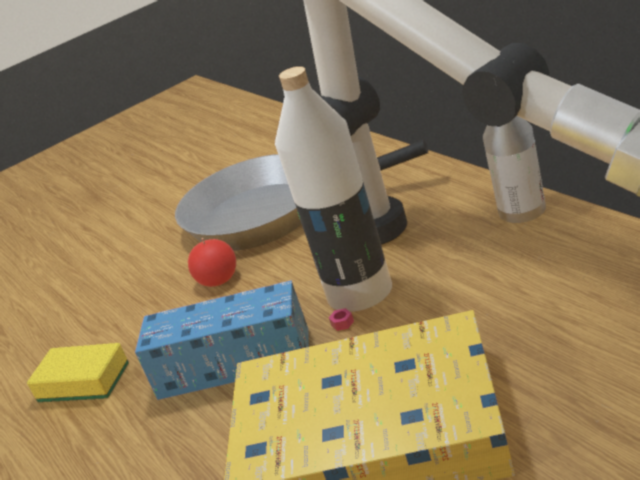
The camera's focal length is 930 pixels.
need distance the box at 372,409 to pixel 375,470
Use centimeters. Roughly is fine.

7 centimeters

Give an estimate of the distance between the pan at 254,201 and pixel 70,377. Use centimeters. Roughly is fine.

46 centimeters

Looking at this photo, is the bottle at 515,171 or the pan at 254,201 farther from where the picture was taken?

The pan

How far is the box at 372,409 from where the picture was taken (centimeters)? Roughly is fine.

93 centimeters

